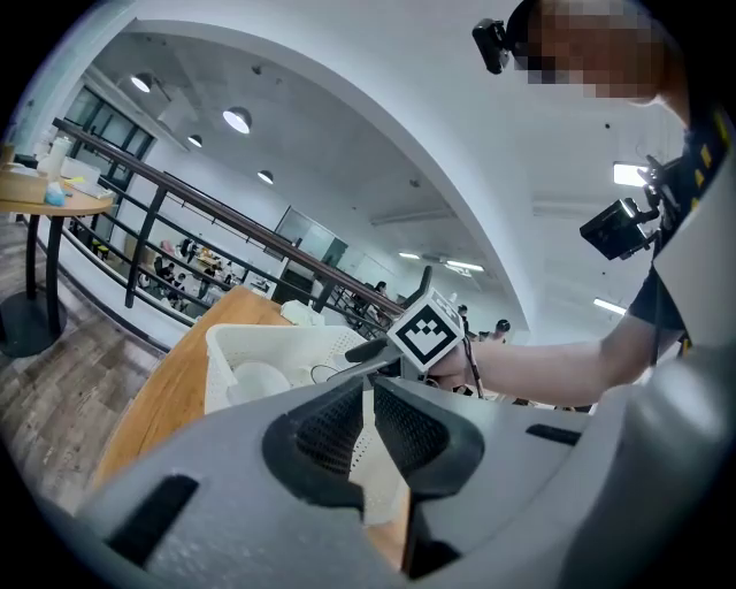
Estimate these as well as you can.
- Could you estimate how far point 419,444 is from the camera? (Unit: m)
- approximately 0.062 m
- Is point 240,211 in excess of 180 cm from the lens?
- yes
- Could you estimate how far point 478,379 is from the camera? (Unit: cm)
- approximately 19.1 cm
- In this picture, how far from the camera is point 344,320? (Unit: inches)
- approximately 142.9 in
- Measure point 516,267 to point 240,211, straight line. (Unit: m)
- approximately 6.937 m
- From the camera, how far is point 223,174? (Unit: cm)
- approximately 377.2 cm
